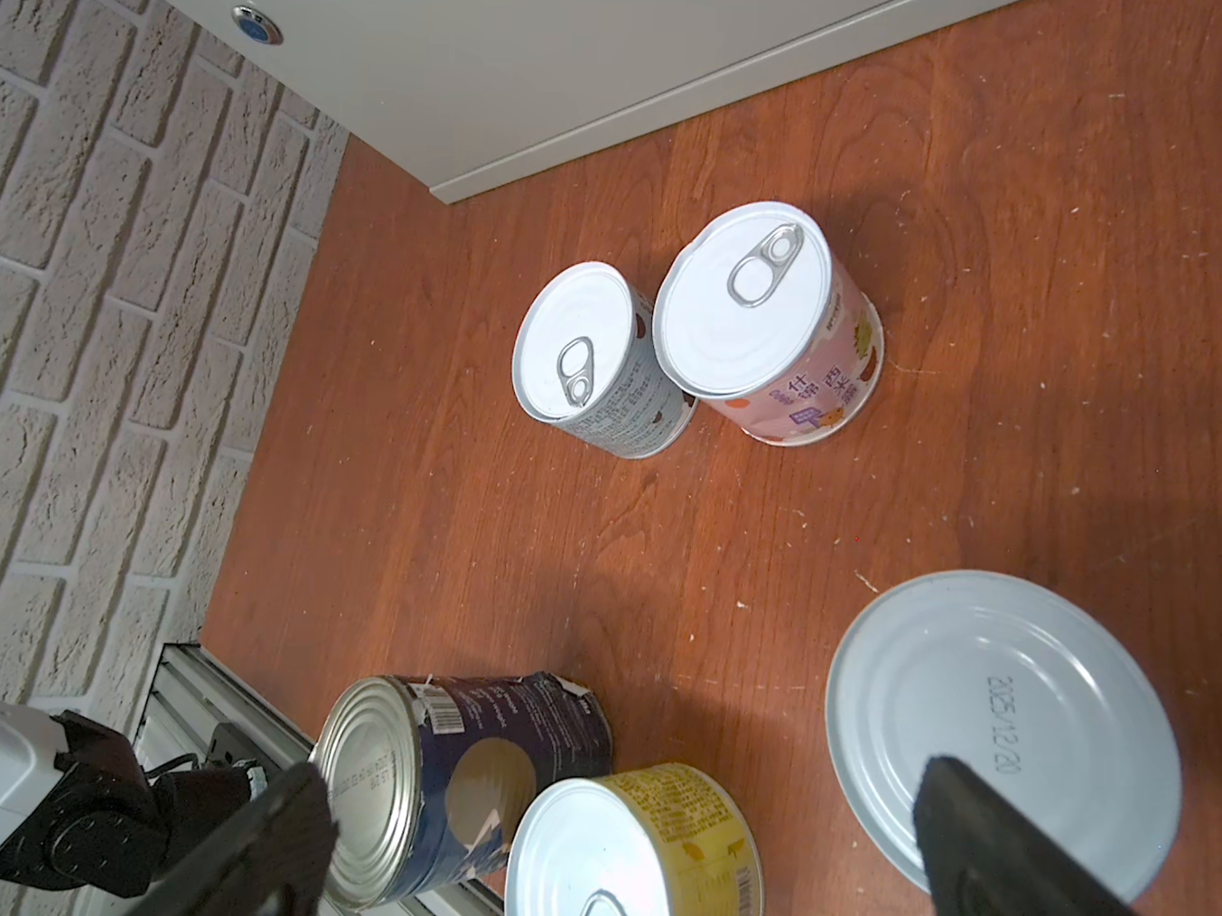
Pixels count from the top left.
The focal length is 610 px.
Depth check: which is nearer the camera, the white lid located at x=955, y=634 or the dark-labelled can located at x=436, y=755? Reply in plain English. Answer: The white lid is closer to the camera.
The broad white-lidded can located at x=768, y=330 or the small white-lidded can located at x=593, y=386: which one is farther away from the camera? Reply in plain English. Answer: the small white-lidded can
